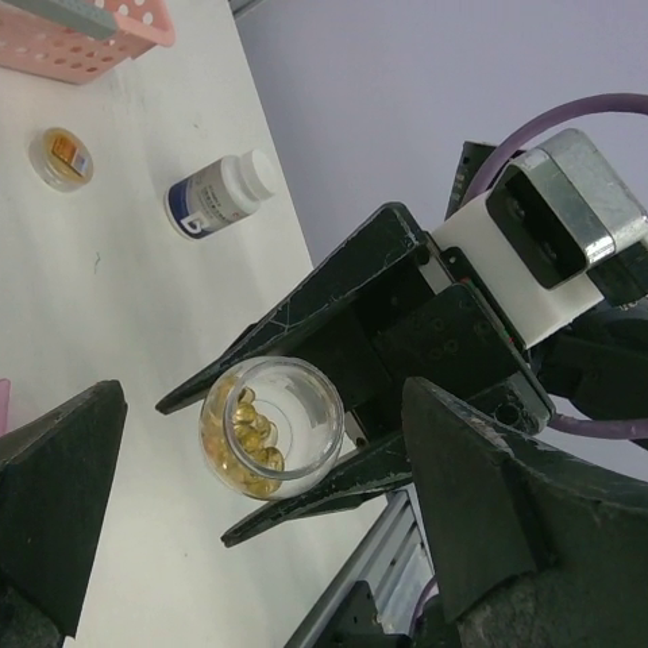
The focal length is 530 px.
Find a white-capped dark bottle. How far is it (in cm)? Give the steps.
Position in the image: (222, 199)
Edge pixels: (170, 219), (272, 168)
Span in pixels = sqrt((272 - 170)^2 + (219 - 168)^2) = 114 px
Actual span: about 9.2 cm
Distance = focal length * actual span / span in pixels = 530 * 9.2 / 114 = 42.8 cm
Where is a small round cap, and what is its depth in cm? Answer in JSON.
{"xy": [61, 158], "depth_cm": 33.2}
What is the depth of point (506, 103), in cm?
61.2
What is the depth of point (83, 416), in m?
0.118
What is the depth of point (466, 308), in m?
0.199
